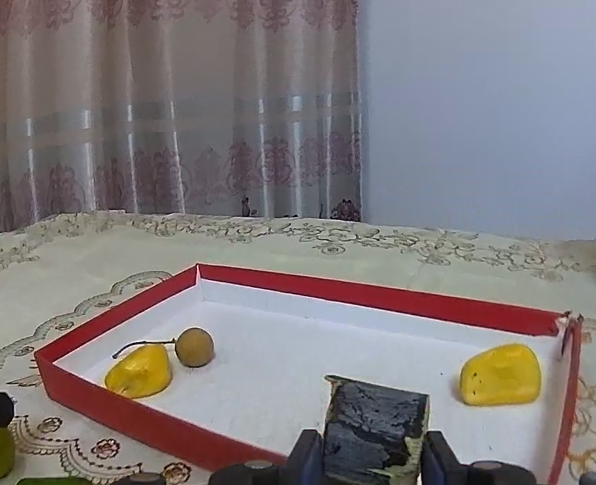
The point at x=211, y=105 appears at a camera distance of 116.3 cm.
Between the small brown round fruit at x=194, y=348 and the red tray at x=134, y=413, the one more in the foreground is the red tray.
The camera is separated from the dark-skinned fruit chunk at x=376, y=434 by 12.6 cm.
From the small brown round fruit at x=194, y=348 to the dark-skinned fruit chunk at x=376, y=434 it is 23.4 cm.
